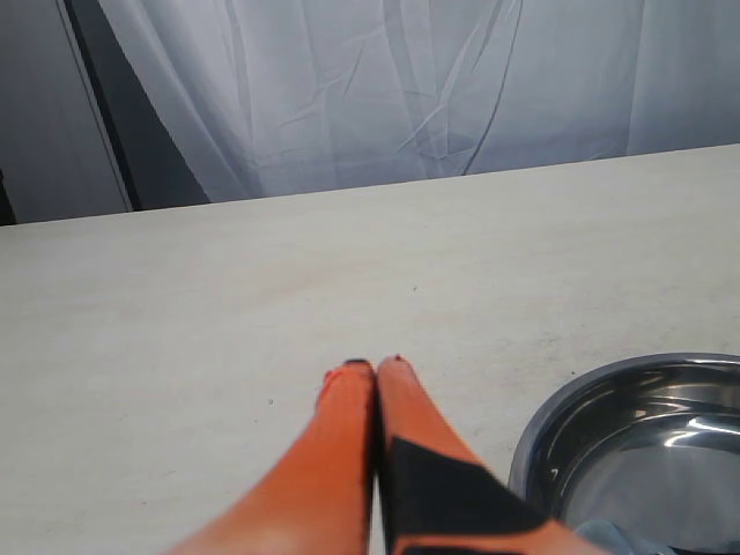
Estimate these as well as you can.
(1) In order to align with the steel bowl at (545, 438), should the arm translate left or right?
a. right
b. left
Solution: a.
(2) Suppose you drive the end effector forward by 70 millimetres. Would you still come up short of the steel bowl at (545, 438)?
a. Yes
b. No
Solution: a.
(3) End effector frame, image vertical: up or down toward the steel bowl at (545, 438)?
a. down
b. up
Solution: a.
